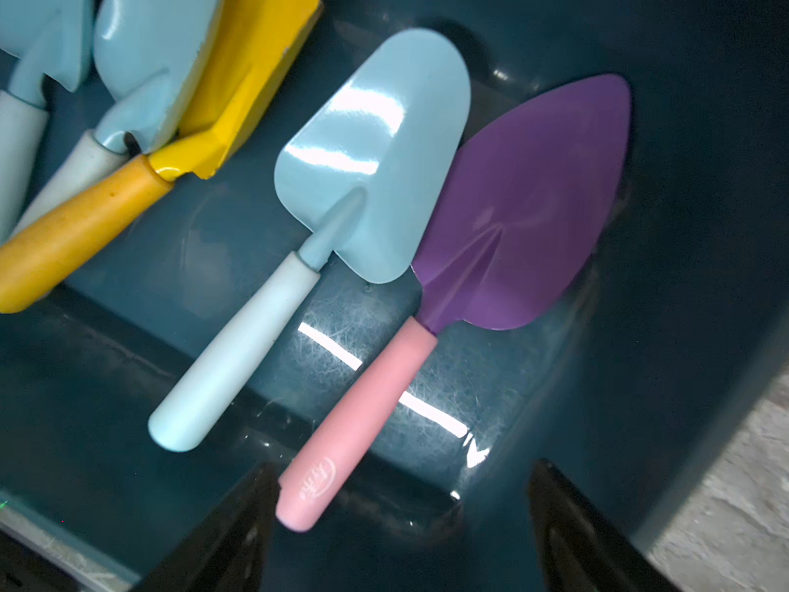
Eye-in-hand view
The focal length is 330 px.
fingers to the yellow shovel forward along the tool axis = 9.9 centimeters
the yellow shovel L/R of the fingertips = left
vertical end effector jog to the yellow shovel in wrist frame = up by 11.7 centimeters
